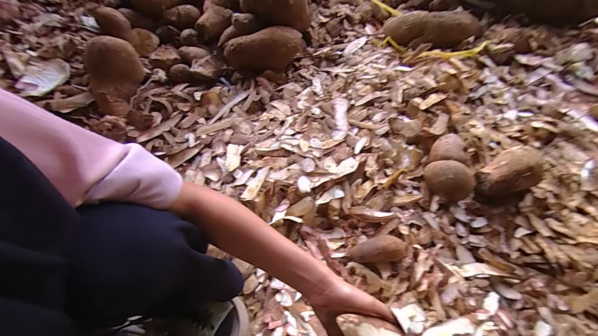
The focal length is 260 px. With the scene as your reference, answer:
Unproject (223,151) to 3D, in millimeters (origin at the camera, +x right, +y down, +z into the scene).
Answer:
(-194, -43, 678)

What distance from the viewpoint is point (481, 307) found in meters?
0.448

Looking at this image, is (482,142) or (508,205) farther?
(482,142)

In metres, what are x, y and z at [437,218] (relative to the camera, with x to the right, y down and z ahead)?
(0.282, 0.104, 0.537)

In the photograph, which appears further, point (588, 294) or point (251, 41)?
point (251, 41)

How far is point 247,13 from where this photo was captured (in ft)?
2.362

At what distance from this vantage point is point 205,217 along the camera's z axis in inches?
12.98

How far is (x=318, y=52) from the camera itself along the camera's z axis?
81.6 cm

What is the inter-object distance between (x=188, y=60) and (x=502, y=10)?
0.939 metres

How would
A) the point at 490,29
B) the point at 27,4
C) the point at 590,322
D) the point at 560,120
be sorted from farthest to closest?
the point at 490,29 > the point at 27,4 > the point at 560,120 > the point at 590,322

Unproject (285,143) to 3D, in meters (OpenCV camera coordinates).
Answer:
(-0.033, -0.058, 0.628)

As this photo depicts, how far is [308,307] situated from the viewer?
0.501 m

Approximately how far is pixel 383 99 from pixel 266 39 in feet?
1.147

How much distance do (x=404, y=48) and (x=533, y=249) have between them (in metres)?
0.639

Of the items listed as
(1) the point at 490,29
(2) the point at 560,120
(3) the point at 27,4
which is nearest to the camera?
(2) the point at 560,120

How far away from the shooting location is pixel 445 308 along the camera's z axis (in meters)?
0.455

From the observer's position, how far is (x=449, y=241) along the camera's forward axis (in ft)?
1.669

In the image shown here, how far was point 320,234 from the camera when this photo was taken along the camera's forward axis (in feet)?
1.854

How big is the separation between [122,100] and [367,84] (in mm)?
621

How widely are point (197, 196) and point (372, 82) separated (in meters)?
0.544

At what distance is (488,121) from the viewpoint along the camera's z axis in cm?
62.5

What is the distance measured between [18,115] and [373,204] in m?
0.533

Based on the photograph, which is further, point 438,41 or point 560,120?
point 438,41
